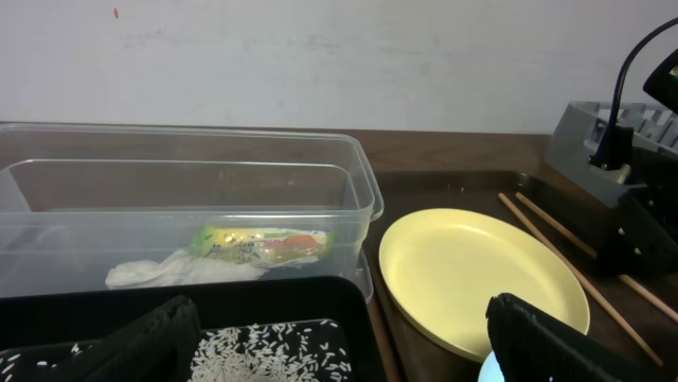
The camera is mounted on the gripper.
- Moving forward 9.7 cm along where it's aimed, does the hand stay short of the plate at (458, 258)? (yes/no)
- yes
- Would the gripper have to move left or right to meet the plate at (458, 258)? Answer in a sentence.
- It's right for the plate at (458, 258).
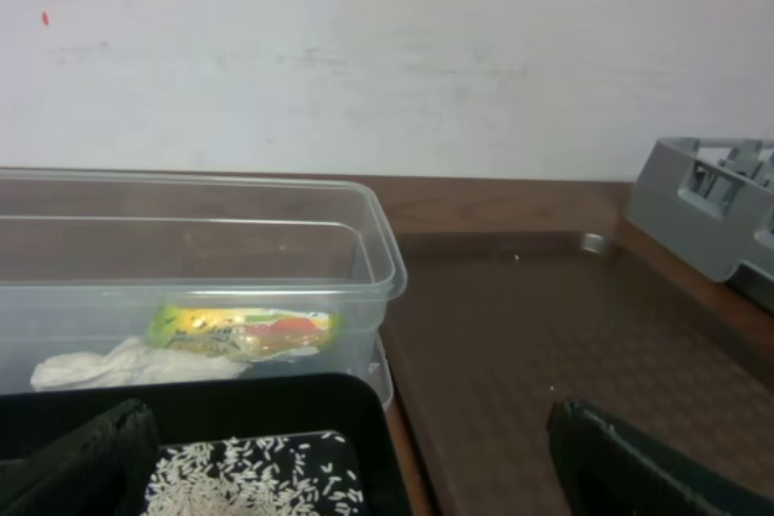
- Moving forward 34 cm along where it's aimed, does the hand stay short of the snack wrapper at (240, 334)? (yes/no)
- no
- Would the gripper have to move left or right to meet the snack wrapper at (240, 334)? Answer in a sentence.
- It's left for the snack wrapper at (240, 334).
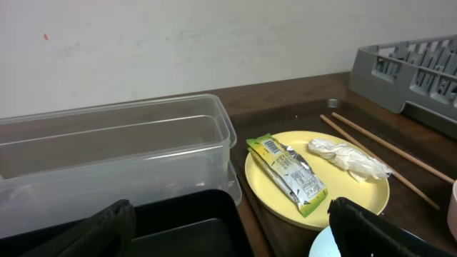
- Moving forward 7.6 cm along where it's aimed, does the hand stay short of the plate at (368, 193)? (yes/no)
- yes
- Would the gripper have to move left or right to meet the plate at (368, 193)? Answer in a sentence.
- It's right for the plate at (368, 193).
